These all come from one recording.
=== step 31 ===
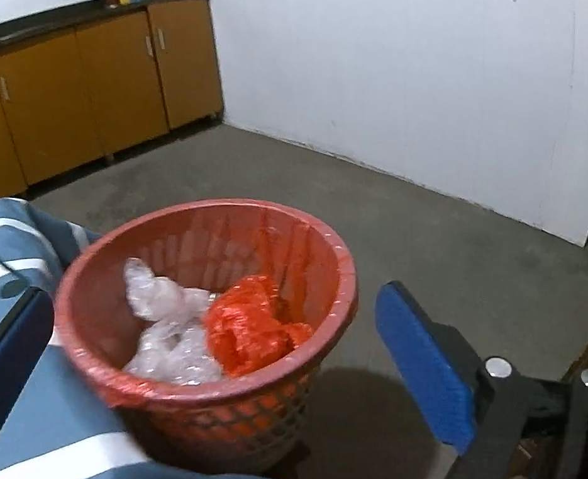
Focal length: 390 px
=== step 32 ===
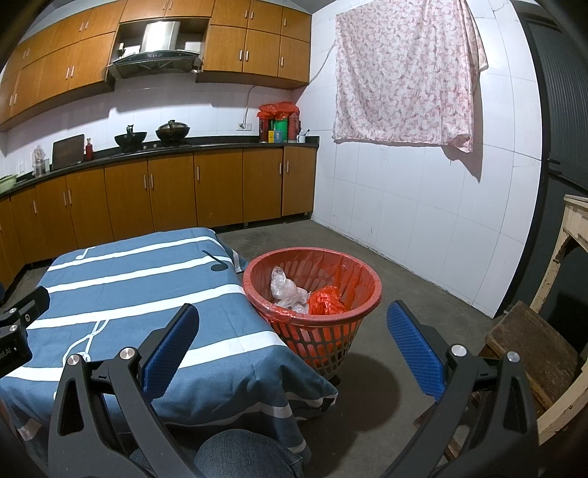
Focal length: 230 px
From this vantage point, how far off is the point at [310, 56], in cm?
about 188.1 cm

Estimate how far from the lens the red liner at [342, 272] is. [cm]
about 56.5 cm

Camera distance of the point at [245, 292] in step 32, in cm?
about 40.7 cm

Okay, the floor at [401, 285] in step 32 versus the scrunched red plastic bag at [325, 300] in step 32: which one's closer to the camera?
the scrunched red plastic bag

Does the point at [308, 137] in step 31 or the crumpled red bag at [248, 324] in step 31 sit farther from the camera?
the point at [308, 137] in step 31

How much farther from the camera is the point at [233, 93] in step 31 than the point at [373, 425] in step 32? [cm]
150.3 cm

